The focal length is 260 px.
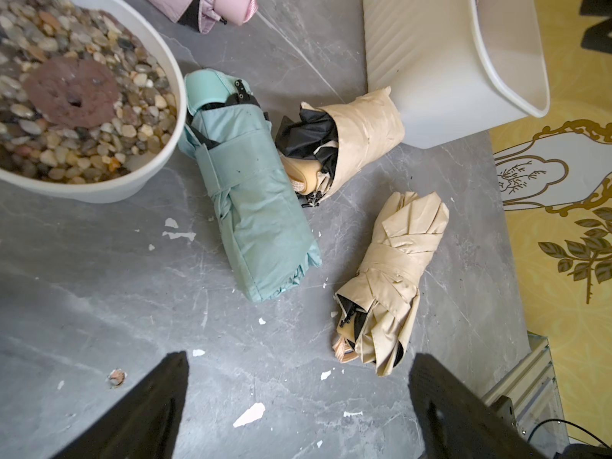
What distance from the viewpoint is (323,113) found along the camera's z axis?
222 mm

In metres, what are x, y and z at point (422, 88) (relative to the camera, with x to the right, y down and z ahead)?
(0.120, -0.137, 0.266)

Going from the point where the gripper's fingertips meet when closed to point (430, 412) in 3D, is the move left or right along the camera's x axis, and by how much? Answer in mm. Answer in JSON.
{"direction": "right", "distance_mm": 43}

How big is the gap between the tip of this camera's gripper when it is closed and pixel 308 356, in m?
0.165

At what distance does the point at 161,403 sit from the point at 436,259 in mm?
379

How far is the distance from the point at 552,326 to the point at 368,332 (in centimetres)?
54.3

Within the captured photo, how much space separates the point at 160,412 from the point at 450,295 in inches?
15.92

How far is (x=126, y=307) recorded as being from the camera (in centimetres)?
17.4

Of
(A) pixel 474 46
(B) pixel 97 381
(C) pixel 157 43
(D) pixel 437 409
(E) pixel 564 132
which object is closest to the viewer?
(D) pixel 437 409

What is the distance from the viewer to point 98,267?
16.8 cm

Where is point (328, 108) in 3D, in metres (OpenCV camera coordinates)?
(0.020, -0.101, 0.228)

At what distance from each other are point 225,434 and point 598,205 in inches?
26.12

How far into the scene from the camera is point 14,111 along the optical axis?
0.099m

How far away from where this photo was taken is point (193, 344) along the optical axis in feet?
0.638

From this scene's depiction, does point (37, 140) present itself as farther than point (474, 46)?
No

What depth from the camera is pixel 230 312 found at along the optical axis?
0.213 meters

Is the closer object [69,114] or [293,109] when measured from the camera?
[69,114]

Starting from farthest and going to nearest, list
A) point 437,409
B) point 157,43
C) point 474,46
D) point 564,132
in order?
1. point 564,132
2. point 474,46
3. point 157,43
4. point 437,409

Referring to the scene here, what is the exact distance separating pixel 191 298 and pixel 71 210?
97 millimetres

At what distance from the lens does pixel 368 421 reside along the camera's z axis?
0.914 ft

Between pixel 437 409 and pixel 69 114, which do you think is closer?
pixel 437 409

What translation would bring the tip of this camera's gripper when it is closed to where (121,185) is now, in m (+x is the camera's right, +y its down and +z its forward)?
(-0.078, -0.066, 0.013)

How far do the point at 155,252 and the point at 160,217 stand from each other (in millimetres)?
25

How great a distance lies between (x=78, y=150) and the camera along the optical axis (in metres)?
0.110

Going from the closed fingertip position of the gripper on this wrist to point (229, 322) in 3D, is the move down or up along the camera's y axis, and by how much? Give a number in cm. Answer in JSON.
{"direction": "down", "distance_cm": 2.4}

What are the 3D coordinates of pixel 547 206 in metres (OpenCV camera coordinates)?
(0.477, -0.043, 0.524)

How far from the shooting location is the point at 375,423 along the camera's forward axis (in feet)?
0.931
